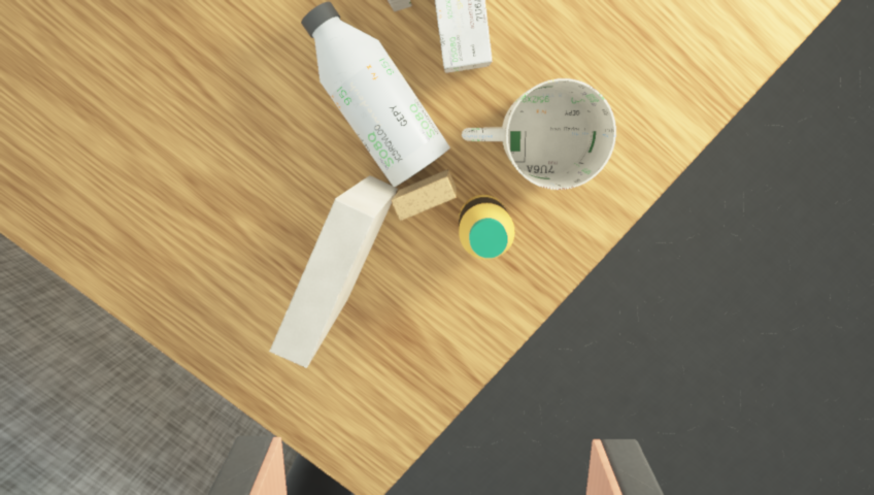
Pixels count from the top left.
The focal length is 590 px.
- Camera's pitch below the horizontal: 77 degrees
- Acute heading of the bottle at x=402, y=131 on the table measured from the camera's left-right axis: 56 degrees
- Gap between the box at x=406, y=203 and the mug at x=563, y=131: 31 mm
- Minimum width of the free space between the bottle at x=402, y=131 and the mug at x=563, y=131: 15 mm
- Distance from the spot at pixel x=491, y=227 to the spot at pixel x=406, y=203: 71 mm
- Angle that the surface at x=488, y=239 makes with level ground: 0 degrees
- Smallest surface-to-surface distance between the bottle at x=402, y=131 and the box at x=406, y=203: 7 mm
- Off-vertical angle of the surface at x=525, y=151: 90 degrees
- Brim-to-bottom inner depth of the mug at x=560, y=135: 75 mm
